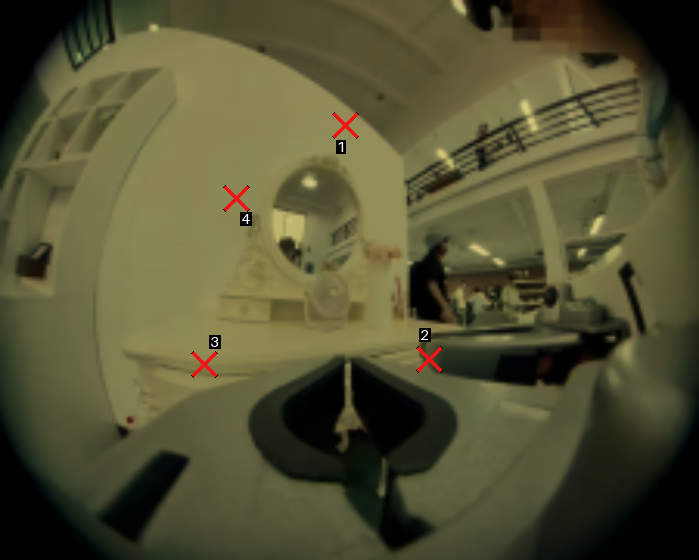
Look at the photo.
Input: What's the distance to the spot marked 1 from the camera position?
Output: about 0.910 m
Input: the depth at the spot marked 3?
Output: about 0.187 m
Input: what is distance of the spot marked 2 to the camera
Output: about 0.099 m
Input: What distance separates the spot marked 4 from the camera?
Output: about 0.574 m
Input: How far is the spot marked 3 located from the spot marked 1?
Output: about 1.407 m
